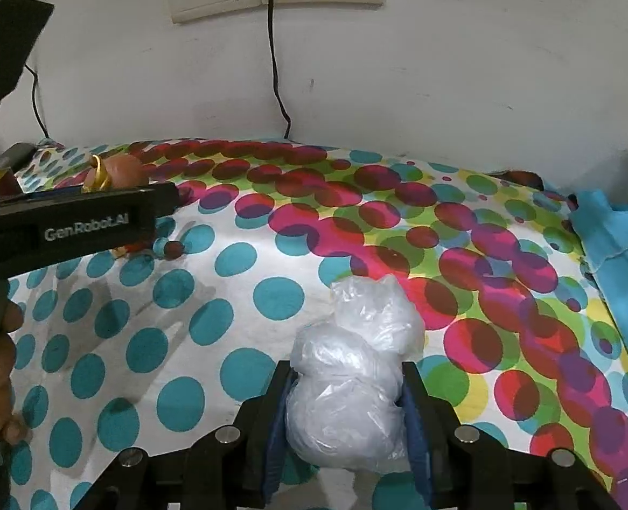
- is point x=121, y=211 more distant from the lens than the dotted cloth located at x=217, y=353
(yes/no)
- No.
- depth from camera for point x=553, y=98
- 16.8 centimetres.
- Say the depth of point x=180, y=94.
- 26.5 centimetres.
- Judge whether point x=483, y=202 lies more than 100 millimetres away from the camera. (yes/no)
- Yes.
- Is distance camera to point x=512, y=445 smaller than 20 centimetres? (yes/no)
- Yes.
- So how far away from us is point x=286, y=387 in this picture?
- 9.6 centimetres.
